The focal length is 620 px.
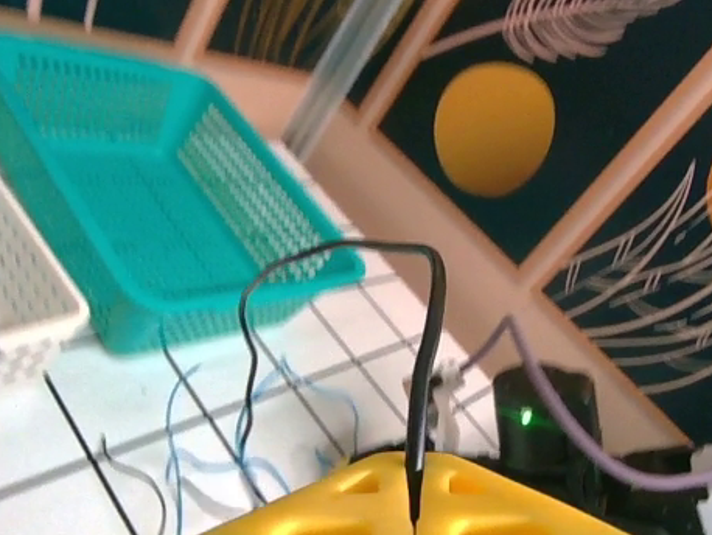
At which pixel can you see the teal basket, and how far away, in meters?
(140,196), 0.683 meters

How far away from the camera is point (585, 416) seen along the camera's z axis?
39.9cm

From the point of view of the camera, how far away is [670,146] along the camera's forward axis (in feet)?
2.26

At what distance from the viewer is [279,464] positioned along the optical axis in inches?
20.47

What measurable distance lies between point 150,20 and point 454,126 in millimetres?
409

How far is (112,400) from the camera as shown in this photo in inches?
19.03

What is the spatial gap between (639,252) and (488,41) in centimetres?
34.2

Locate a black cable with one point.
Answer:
(432,328)

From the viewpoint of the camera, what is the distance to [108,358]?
1.675ft

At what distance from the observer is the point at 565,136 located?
0.77m

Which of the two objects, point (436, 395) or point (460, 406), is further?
point (460, 406)

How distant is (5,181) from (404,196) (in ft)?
1.69

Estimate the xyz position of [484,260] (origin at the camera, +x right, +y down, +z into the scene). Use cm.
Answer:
(18.0, -1.0, 85.1)

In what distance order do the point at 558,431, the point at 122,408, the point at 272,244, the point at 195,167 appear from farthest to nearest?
the point at 195,167 > the point at 272,244 > the point at 122,408 > the point at 558,431

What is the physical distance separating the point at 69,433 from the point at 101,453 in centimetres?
2.7

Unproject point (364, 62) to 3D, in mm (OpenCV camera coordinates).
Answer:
(14, -310, 930)

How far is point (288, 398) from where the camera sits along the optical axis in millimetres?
580

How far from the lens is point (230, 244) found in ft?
2.29
